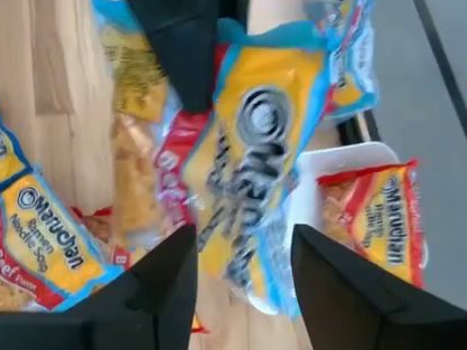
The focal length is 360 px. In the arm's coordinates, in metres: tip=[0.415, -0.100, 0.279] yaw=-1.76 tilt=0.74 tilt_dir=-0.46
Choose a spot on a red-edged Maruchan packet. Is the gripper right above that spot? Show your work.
Red-edged Maruchan packet: pixel (370, 195)
Spot straight below the gripper: (157, 288)
Gap right in the picture: about 0.202 m
Gap up in the picture: about 0.089 m
Picture right, in the arm's axes = (cos(yaw), sin(yaw)) = (cos(-1.76), sin(-1.76)) = (-0.188, -0.982)
Picture up, in the arm's axes = (-sin(yaw), cos(yaw)) = (0.982, -0.188)
Move = gap right * picture right + gap up * picture up = 0.202 * (-0.188, -0.982) + 0.089 * (0.982, -0.188) = (0.049, -0.215) m
Goal = tip + move = (0.415, -0.100) + (0.049, -0.215) = (0.464, -0.315) m
Distance to move = sqrt(0.049^2 + (-0.215)^2) = 0.221 m
Lined up (within 0.02 m)? 0.221 >= 0.02, so no
